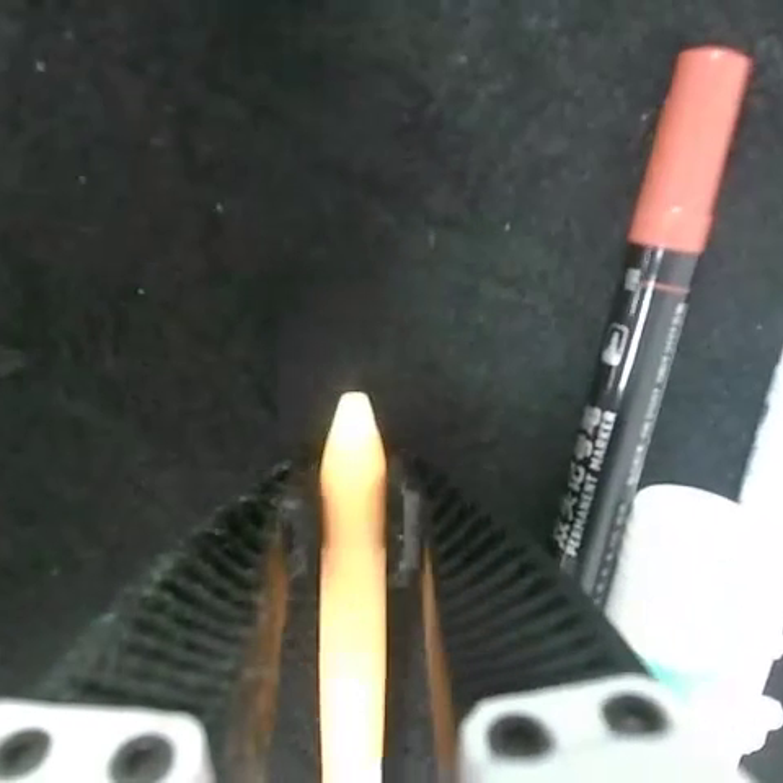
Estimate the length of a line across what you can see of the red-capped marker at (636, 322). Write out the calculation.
Real span ≈ 1.0 cm
Endpoints: (609, 315), (678, 333)
Span in pixels = √((678 − 609)² + (333 − 315)²) = 71 px
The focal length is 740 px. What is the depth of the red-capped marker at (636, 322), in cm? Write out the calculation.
Depth = focal length × real span / span in pixels = 740 × 1.0 / 71 = 10.4 cm
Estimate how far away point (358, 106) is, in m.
0.106
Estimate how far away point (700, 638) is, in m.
0.121
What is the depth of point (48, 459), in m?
0.121
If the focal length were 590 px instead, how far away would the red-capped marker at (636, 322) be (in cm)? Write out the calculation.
Depth = focal length × real span / span in pixels = 590 × 1.0 / 71 = 8.3 cm
